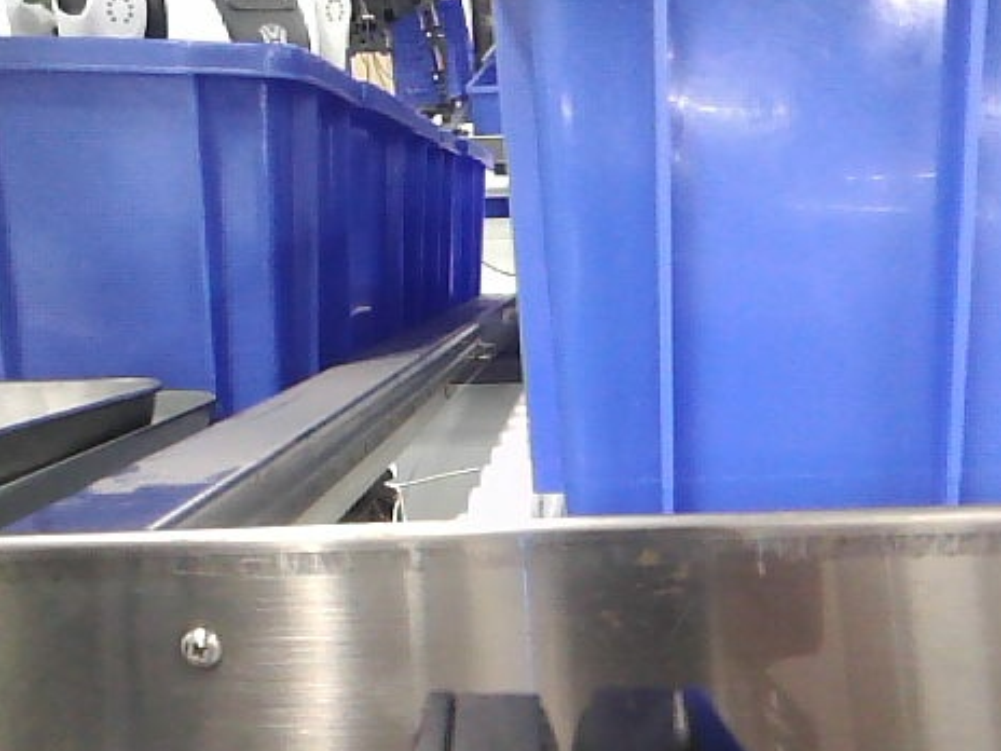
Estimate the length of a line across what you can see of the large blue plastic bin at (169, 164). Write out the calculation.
Real size ≈ 14.4 cm
Edges: (162, 378), (174, 44)
Size in pixels = √((174 − 162)² + (378 − 44)²) = 334 px
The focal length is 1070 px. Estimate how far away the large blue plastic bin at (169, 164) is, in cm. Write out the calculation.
Depth = focal length × real size / size in pixels = 1070 × 14.4 / 334 = 46.1 cm
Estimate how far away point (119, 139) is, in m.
0.467
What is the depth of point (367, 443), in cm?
45.9
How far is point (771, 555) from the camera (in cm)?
23.8
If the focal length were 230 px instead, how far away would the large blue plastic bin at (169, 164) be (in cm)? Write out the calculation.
Depth = focal length × real size / size in pixels = 230 × 14.4 / 334 = 9.9 cm
